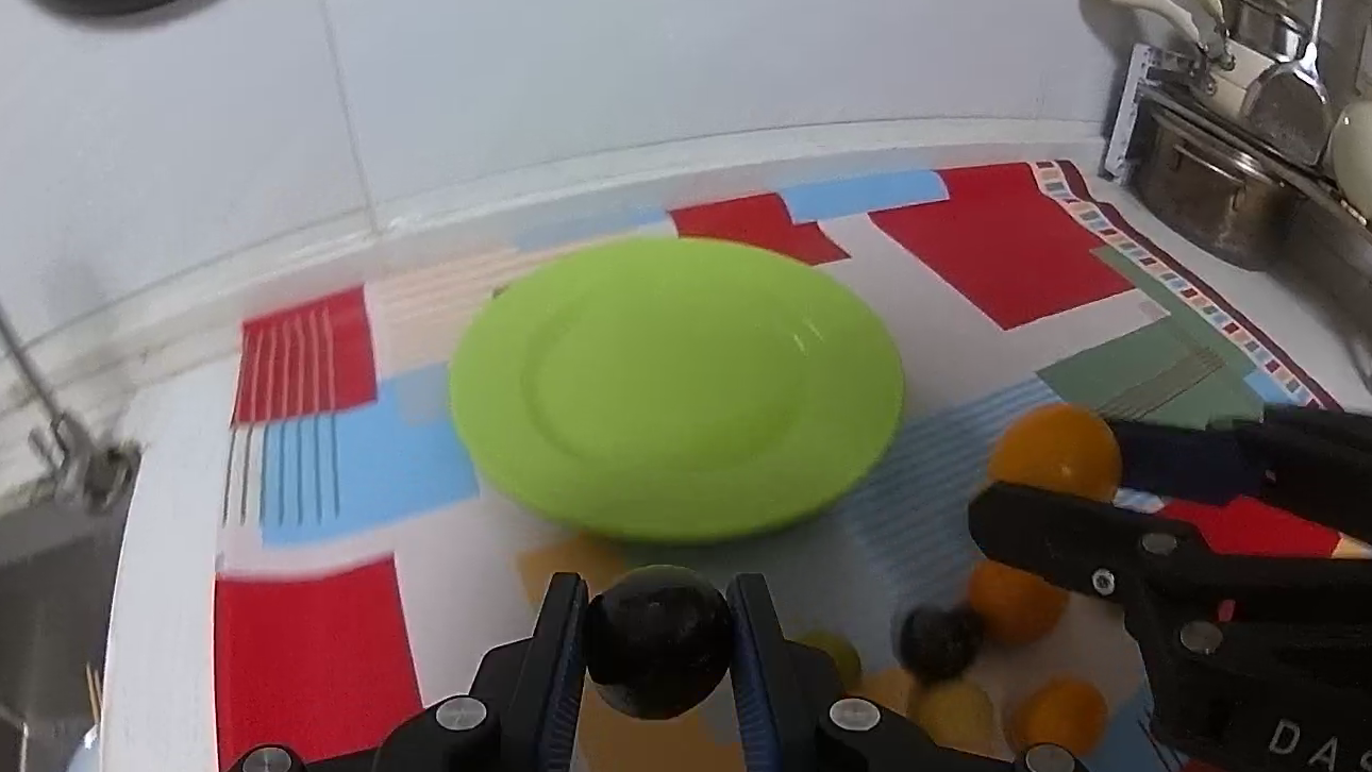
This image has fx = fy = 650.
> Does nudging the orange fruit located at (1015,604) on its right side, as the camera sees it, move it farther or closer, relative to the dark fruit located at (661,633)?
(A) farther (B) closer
B
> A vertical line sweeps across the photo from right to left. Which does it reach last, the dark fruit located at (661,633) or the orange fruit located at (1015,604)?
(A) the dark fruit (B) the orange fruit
A
